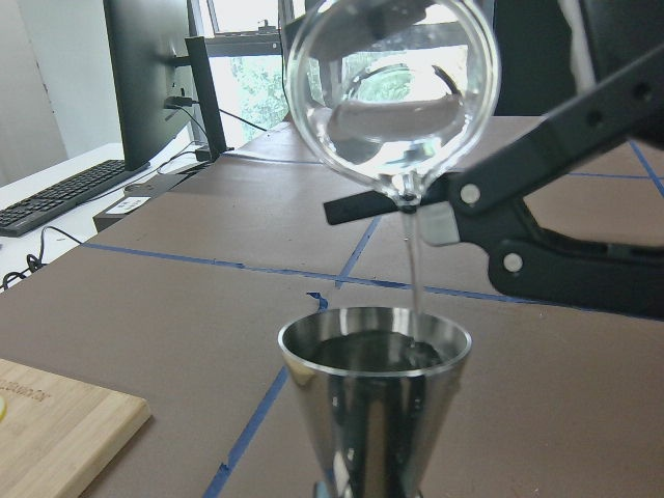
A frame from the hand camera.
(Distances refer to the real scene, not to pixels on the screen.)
Question: I want to know how far the spot at (212, 437) is from the spot at (148, 441).
Answer: About 5.0 cm.

Question: I want to know how far the spot at (424, 185) is from the spot at (400, 160).
Answer: About 0.9 cm.

Question: I want to know how far the spot at (271, 275) is from the spot at (341, 17).
Answer: About 48.8 cm.

